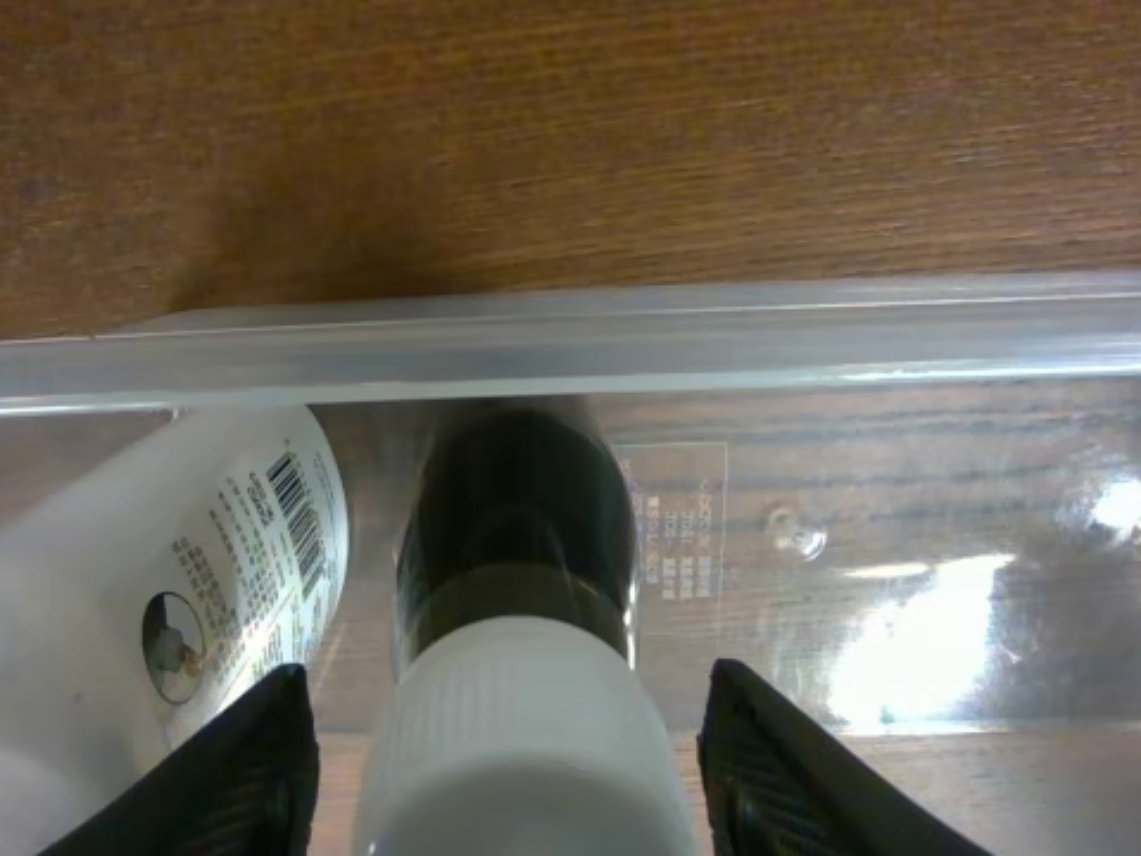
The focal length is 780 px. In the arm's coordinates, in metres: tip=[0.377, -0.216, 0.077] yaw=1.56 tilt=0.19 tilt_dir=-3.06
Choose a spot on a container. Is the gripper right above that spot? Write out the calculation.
Container: at (949, 462)
Going straight down, the gripper lands at: (517, 481)
Offset right in the picture ≈ 0.097 m
Offset up in the picture ≈ 0.006 m
Picture right, in the arm's axes = (cos(yaw), sin(yaw)) = (cos(1.56), sin(1.56)) = (0.011, 1.000)
Picture up, in the arm's axes = (-sin(yaw), cos(yaw)) = (-1.000, 0.011)
Move = offset right · picture right + offset up · picture up = 0.097 · (0.011, 1.000) + 0.006 · (-1.000, 0.011) = (-0.005, 0.097) m
New position = tip + move = (0.377, -0.216) + (-0.005, 0.097) = (0.372, -0.119) m
Distance to move = √((-0.005)² + 0.097²) = 0.097 m
Lined up (within 0.02 m)? 0.097 ≥ 0.02, so no
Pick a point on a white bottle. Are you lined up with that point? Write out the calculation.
White bottle: at (77, 640)
Going straight down, the gripper lands at: (517, 481)
Offset right in the picture ≈ -0.046 m
Offset up in the picture ≈ 0.014 m (measured parallel to the ground, though from here the point appears below the landing spot)
Picture right, in the arm's axes = (cos(yaw), sin(yaw)) = (cos(1.56), sin(1.56)) = (0.011, 1.000)
Picture up, in the arm's axes = (-sin(yaw), cos(yaw)) = (-1.000, 0.011)
Move = offset right · picture right + offset up · picture up = -0.046 · (0.011, 1.000) + 0.014 · (-1.000, 0.011) = (-0.015, -0.046) m
New position = tip + move = (0.377, -0.216) + (-0.015, -0.046) = (0.362, -0.262) m
Distance to move = √((-0.015)² + (-0.046)²) = 0.048 m
Lined up (within 0.02 m)? 0.048 ≥ 0.02, so no
